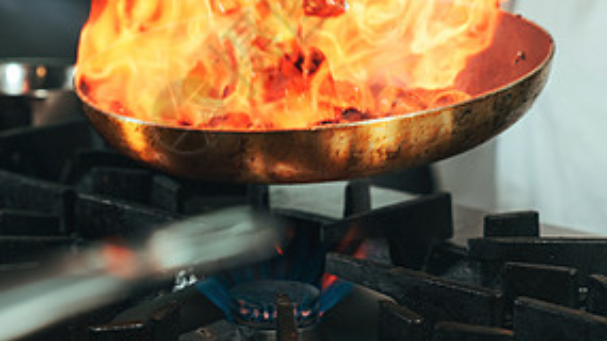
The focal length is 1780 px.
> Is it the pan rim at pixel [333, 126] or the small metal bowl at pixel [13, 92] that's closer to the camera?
The pan rim sits closer.
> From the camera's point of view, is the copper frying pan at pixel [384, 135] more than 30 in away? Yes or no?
yes
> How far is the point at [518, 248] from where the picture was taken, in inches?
Around 43.3 in.
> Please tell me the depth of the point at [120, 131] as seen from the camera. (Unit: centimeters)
Around 106.6 cm.
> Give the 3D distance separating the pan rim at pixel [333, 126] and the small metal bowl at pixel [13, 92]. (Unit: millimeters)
My estimate is 493 mm.
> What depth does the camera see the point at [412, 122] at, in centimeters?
Maybe 103.6 cm.
